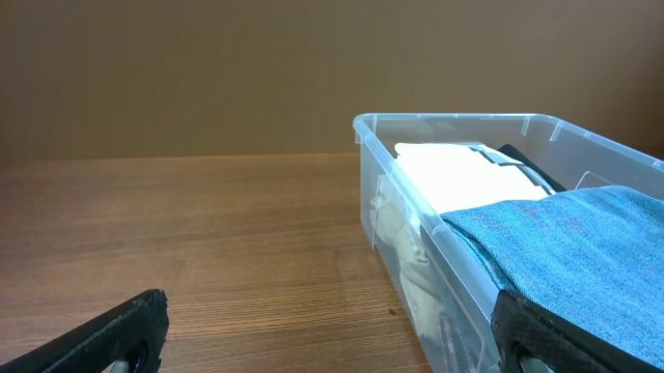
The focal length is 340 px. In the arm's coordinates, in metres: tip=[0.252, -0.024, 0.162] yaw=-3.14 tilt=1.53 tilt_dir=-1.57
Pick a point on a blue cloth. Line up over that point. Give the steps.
Blue cloth: pixel (568, 247)
Going straight down, the gripper lands: below the picture
Offset right in the picture ~ 0.159 m
Offset up in the picture ~ 0.110 m
Picture right, in the arm's axes = (cos(yaw), sin(yaw)) = (cos(-3.14), sin(-3.14)) = (-1.000, -0.002)
Picture up, in the arm's axes = (-sin(yaw), cos(yaw)) = (0.002, -1.000)
Move = offset right * picture right + offset up * picture up = 0.159 * (-1.000, -0.002) + 0.110 * (0.002, -1.000) = (-0.159, -0.110) m
New position = tip + move = (0.252, -0.024) + (-0.159, -0.110) = (0.093, -0.134) m
Length of the move = sqrt((-0.159)**2 + (-0.110)**2) = 0.193 m
Lined up already (within 0.02 m)? 0.193 >= 0.02, so no
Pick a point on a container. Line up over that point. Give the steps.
Container: pixel (584, 160)
Going straight down, the gripper lands: below the picture
Offset right in the picture ~ 0.301 m
Offset up in the picture ~ 0.299 m
Picture right, in the arm's axes = (cos(yaw), sin(yaw)) = (cos(-3.14), sin(-3.14)) = (-1.000, -0.002)
Picture up, in the arm's axes = (-sin(yaw), cos(yaw)) = (0.002, -1.000)
Move = offset right * picture right + offset up * picture up = 0.301 * (-1.000, -0.002) + 0.299 * (0.002, -1.000) = (-0.300, -0.300) m
New position = tip + move = (0.252, -0.024) + (-0.300, -0.300) = (-0.048, -0.324) m
Length of the move = sqrt((-0.300)**2 + (-0.300)**2) = 0.424 m
Lined up already (within 0.02 m)? 0.424 >= 0.02, so no
